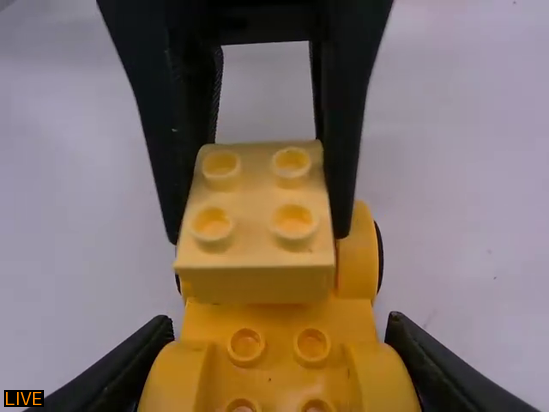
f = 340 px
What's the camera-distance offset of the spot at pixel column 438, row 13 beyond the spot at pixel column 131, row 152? 0.127 m
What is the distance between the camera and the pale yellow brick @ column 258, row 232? 0.074 m
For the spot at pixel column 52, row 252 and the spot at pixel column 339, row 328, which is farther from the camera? the spot at pixel column 52, row 252
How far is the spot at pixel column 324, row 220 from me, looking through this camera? 0.076 m
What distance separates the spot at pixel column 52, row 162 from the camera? 0.166 m
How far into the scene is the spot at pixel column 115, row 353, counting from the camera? 0.070 m
